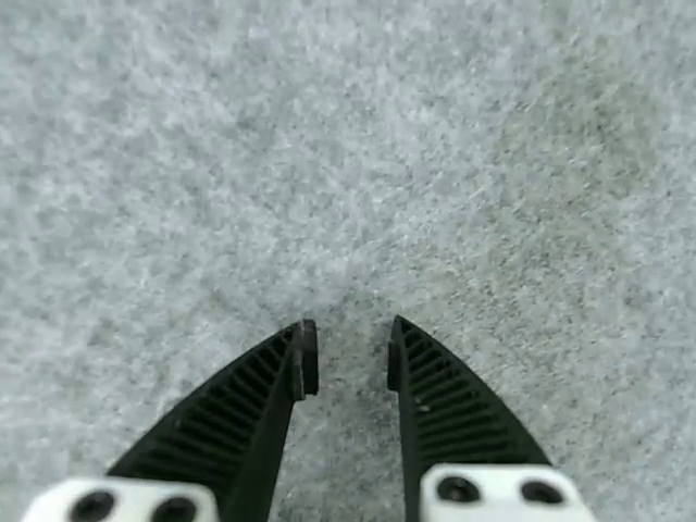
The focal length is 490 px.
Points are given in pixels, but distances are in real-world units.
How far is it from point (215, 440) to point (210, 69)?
0.075 meters

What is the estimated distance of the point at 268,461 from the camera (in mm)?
96

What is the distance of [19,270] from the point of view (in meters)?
0.110

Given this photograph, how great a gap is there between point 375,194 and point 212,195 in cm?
3.8

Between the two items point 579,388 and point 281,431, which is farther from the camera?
point 579,388

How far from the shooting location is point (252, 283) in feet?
0.395

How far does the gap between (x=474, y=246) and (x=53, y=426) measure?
0.113m

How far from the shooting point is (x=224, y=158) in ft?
0.366

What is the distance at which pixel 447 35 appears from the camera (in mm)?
111

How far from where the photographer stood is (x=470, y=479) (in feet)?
0.245

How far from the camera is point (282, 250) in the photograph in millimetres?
119

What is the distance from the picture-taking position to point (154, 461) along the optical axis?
0.081m

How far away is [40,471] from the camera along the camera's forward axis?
0.124 m

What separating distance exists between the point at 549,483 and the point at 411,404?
0.090 ft

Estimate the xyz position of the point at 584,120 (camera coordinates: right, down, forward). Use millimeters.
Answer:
(61, -33, 122)

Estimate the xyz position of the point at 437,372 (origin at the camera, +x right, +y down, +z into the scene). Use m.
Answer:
(0.021, 0.025, 0.104)

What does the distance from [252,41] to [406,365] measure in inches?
3.02

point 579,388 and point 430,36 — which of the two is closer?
point 430,36

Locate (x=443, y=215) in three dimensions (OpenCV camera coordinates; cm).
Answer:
(2.7, -0.9, 12.2)

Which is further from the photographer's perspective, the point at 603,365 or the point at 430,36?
the point at 603,365

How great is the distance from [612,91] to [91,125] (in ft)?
0.397
